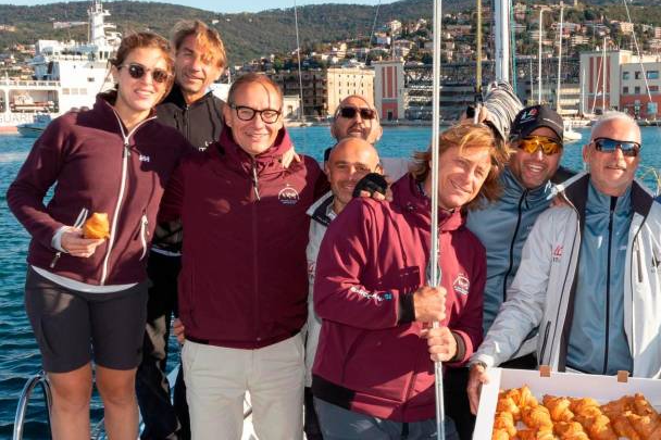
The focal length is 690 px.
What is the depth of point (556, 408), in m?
2.025
